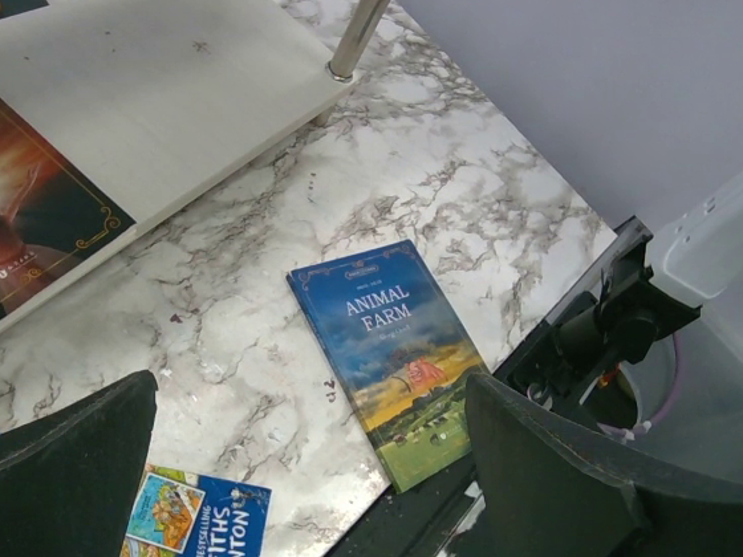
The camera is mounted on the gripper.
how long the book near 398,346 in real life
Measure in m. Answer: ~0.206 m
